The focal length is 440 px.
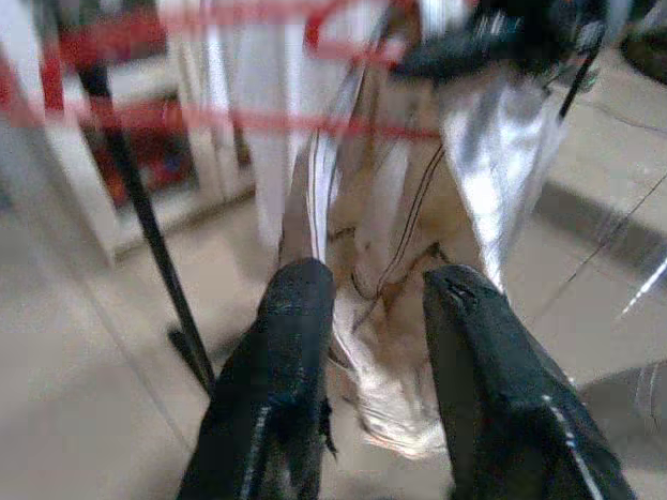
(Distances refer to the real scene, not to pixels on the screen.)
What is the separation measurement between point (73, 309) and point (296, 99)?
30.12 inches

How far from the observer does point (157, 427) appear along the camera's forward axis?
2.860ft

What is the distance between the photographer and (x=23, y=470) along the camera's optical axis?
32.61 inches

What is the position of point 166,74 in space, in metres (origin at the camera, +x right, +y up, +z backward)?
(-0.373, 0.392, -0.974)

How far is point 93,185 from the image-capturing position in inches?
38.93

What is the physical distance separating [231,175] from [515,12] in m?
1.11

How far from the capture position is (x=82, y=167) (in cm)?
95.3

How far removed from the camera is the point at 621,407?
1.427 feet

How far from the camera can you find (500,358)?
2.62 inches

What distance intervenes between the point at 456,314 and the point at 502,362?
0.01 m

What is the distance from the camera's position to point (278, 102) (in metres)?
0.68

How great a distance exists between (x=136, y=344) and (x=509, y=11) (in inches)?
38.74

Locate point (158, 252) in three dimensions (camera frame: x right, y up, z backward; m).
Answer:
(-0.248, -0.004, -0.622)

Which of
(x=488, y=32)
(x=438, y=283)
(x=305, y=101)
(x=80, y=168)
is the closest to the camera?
(x=438, y=283)

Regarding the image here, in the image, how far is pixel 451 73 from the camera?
229mm

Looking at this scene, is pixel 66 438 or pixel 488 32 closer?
pixel 488 32

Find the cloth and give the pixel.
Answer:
(422, 227)

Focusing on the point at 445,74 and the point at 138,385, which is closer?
the point at 445,74
